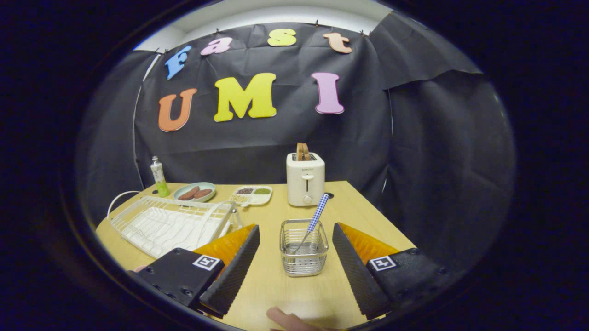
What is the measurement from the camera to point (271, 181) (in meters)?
0.792

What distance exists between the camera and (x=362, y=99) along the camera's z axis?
2.427 ft

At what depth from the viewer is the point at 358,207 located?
485 mm

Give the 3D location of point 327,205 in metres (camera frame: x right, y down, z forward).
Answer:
(0.104, 0.150, 0.508)

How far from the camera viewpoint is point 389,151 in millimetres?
825

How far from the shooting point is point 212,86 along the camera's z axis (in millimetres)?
608

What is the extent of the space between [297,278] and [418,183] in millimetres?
738

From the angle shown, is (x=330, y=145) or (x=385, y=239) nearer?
(x=385, y=239)

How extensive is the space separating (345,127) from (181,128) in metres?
0.965

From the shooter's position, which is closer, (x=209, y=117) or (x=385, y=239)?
(x=385, y=239)

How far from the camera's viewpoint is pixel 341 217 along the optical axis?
427 mm

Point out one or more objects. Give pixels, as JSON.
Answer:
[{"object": "table", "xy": [276, 285]}]

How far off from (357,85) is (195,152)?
41.75 inches

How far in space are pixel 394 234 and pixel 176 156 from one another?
1.116 m

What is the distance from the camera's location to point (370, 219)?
1.309 feet

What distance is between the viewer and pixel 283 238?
0.786 feet

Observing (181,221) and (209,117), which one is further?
(209,117)

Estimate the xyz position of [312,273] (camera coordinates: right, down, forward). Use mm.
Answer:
(24, 212, 196)
